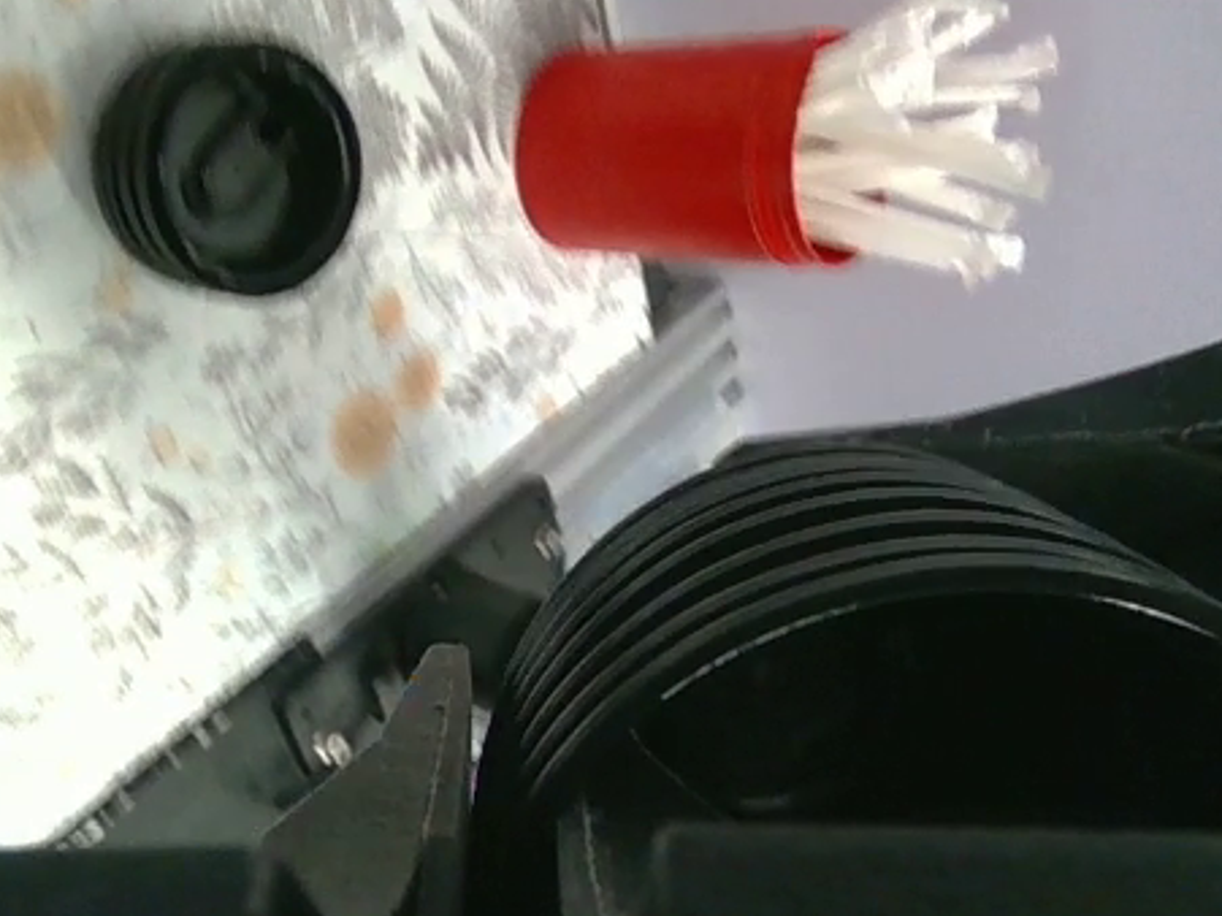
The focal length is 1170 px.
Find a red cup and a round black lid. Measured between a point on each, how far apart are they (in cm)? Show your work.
Red cup: at (654, 128), depth ≈ 53.8 cm
Round black lid: at (223, 136), depth ≈ 40.4 cm
Difference in the image plane ≈ 17.0 cm
Depth difference = 53.8 − 40.4 = 13.4 cm
Distance = √(difference in the image plane² + depth difference²) = √(17.0² + 13.4²) = 21.6 cm
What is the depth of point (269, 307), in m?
0.484
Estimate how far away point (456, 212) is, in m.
0.560
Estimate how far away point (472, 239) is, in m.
0.573
